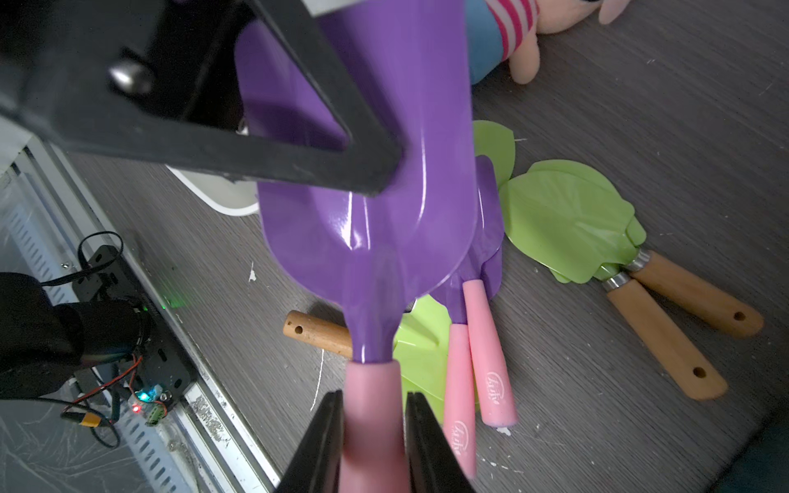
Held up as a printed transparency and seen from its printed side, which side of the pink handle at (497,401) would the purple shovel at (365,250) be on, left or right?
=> left
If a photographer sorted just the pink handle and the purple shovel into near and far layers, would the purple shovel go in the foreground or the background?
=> the foreground
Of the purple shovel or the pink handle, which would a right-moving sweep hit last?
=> the pink handle
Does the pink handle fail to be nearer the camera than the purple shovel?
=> yes
